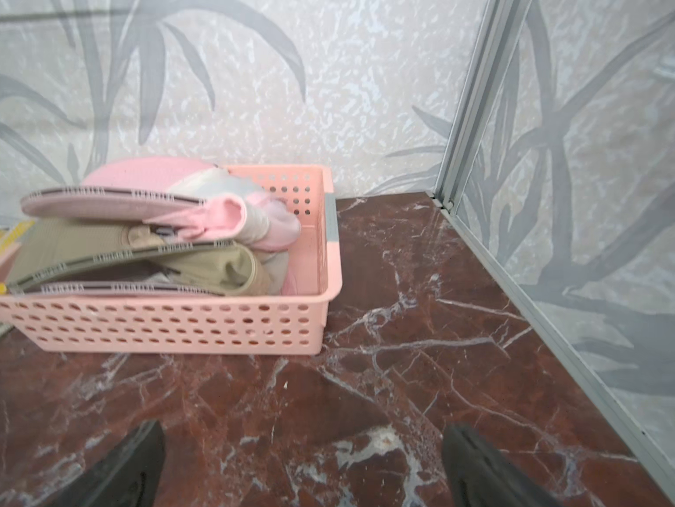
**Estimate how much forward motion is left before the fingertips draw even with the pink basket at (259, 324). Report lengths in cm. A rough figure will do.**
Close to 13 cm.

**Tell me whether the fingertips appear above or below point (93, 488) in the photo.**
In the photo, the fingertips are above point (93, 488).

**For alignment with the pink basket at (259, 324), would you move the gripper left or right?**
Should be left.

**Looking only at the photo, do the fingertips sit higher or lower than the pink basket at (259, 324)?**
The fingertips are lower in the photo.

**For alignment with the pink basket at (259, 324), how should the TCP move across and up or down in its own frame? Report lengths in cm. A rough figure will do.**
It's 4 cm left and 6 cm down.

